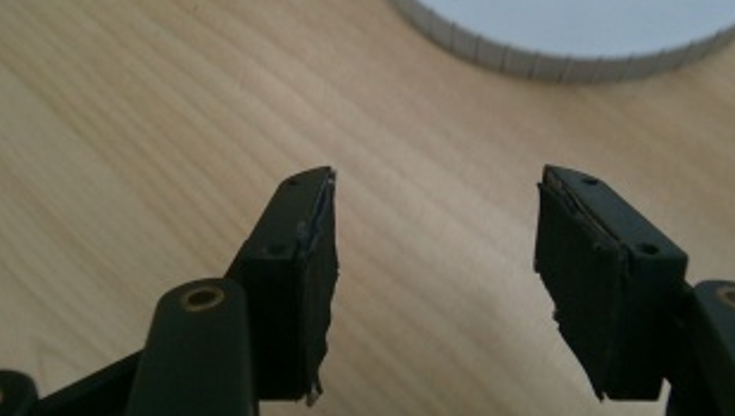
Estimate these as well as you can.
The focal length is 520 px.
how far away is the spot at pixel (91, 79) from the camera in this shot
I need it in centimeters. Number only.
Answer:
20.7
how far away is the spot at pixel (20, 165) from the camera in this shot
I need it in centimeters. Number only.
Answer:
20.0
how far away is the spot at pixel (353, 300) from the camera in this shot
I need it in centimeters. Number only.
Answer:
16.7
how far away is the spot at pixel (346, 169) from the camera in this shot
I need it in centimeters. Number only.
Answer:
18.0
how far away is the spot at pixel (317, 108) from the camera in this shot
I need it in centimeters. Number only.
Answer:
18.8
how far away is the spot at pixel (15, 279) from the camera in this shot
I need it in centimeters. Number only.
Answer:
18.7
